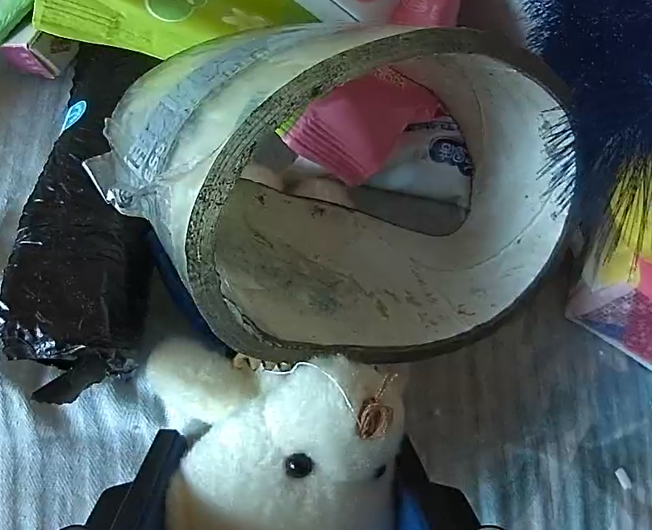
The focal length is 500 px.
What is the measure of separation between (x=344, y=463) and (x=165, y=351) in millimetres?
51

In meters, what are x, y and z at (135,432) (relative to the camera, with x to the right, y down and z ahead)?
(-0.049, 0.043, 0.116)

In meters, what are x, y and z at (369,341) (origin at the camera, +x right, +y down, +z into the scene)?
(0.010, 0.017, 0.109)

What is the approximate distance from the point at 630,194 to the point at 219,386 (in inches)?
4.64

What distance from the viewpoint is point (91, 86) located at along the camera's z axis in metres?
0.12

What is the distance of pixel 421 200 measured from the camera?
6.36 inches

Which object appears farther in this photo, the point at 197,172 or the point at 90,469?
the point at 90,469

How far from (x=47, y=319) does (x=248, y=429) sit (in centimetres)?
5.0

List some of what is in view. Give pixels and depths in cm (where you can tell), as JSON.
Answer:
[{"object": "blue feather duster", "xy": [617, 30]}, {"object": "small white plush mouse", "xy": [286, 473], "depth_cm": 9.3}]

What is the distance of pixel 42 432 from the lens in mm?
110

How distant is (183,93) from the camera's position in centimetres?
8.3

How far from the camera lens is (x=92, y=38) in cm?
10.1

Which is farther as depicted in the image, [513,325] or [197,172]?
[513,325]

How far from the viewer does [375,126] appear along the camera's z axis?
0.430ft

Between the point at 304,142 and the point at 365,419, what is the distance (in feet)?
0.24

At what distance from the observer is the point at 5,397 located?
11.1cm

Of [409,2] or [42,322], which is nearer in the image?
[42,322]

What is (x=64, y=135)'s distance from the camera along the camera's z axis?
117mm
